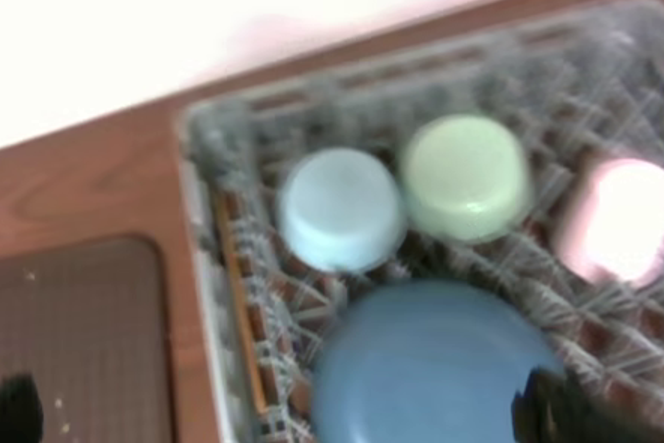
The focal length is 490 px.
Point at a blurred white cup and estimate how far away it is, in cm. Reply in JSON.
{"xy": [621, 219], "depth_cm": 36.8}
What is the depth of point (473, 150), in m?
0.422
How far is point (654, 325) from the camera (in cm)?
42.8
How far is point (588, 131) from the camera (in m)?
0.508
